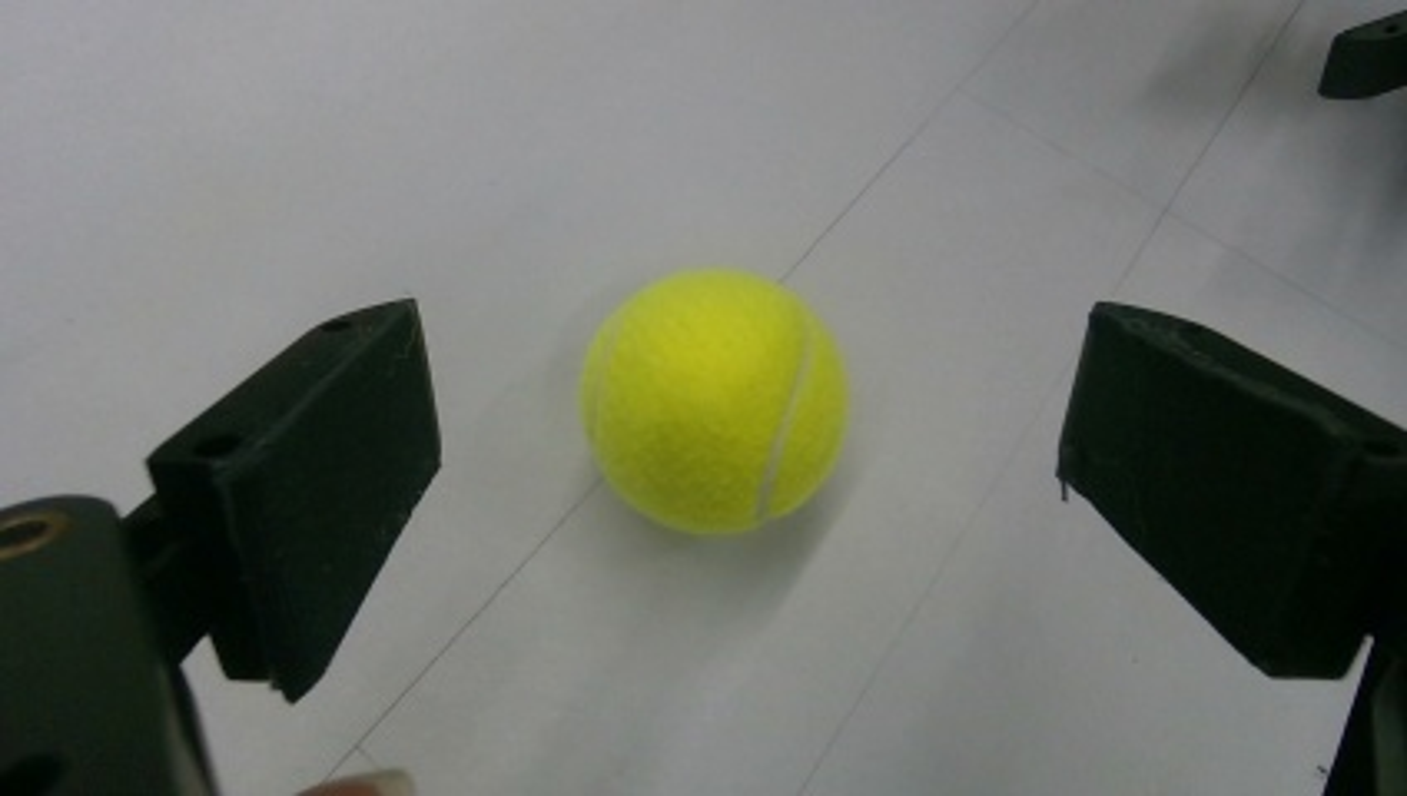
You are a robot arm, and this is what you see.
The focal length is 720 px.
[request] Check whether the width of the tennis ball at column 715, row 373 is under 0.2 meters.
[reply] Yes
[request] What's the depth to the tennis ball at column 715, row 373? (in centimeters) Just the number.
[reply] 15.4
